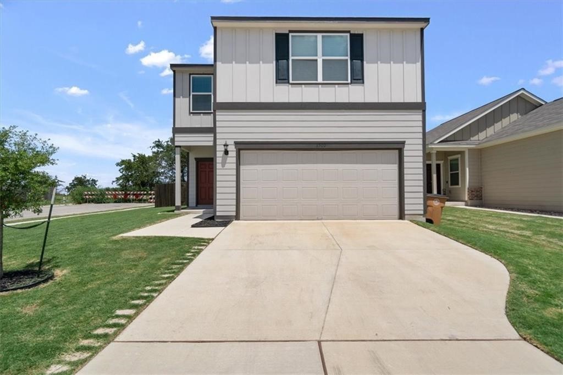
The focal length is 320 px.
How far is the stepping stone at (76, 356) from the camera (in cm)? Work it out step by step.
Endpoints: (62, 358), (91, 353)
True size ≈ 25.0 cm
Apparent size = sqrt((91 - 62)^2 + (358 - 353)^2) = 29 px
Depth = focal length * true size / apparent size = 320 * 25.0 / 29 = 275.9 cm
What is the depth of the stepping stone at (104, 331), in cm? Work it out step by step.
Endpoints: (94, 330), (116, 330)
True size ≈ 21.6 cm
Apparent size = 116 - 94 = 22 px
Depth = focal length * true size / apparent size = 320 * 21.6 / 22 = 314.2 cm
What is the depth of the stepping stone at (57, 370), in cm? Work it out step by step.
Endpoints: (45, 373), (70, 366)
True size ≈ 20.6 cm
Apparent size = sqrt((70 - 45)^2 + (373 - 366)^2) = 26 px
Depth = focal length * true size / apparent size = 320 * 20.6 / 26 = 253.5 cm
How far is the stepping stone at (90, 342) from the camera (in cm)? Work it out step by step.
Endpoints: (78, 343), (102, 343)
True size ≈ 21.7 cm
Apparent size = 102 - 78 = 24 px
Depth = focal length * true size / apparent size = 320 * 21.7 / 24 = 289.3 cm
